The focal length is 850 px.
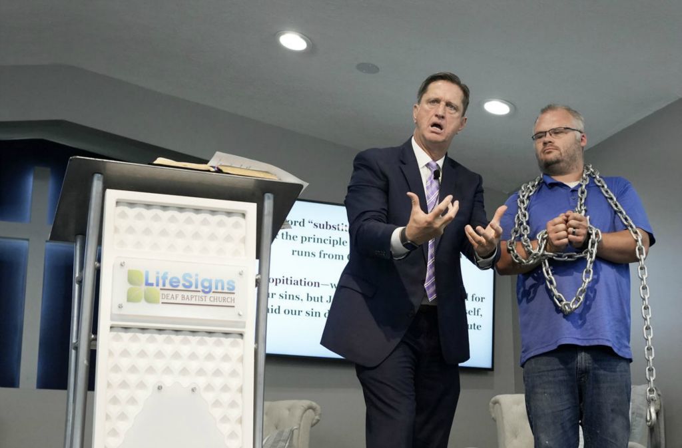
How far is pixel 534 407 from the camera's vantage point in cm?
246

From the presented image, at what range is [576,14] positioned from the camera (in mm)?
4352

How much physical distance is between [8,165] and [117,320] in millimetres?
4525

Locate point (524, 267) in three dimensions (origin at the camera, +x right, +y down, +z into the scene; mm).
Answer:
(569, 136, 2625)

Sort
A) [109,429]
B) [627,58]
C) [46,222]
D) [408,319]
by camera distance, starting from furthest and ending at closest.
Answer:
[46,222] → [627,58] → [408,319] → [109,429]

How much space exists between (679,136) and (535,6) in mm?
1323

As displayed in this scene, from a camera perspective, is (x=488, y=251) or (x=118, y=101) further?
(x=118, y=101)

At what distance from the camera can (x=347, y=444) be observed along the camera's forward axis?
19.5 ft

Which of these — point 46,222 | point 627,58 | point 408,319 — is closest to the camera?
point 408,319

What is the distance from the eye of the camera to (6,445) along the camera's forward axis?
216 inches

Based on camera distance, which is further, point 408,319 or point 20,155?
point 20,155

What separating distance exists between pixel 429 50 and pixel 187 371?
11.1ft

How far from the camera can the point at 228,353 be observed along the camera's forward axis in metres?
1.99

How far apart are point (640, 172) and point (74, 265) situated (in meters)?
3.92

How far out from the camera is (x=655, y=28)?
4.40 metres

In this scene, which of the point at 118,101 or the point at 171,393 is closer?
the point at 171,393

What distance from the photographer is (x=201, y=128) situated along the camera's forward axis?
6.21 meters

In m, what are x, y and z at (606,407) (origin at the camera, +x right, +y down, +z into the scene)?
(0.75, 0.52, 2.40)

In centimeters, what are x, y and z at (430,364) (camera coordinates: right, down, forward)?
(26, 41, 247)

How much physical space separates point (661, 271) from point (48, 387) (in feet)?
13.3

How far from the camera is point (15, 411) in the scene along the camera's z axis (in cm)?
555

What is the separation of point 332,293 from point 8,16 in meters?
2.78

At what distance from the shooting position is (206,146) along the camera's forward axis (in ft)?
20.3
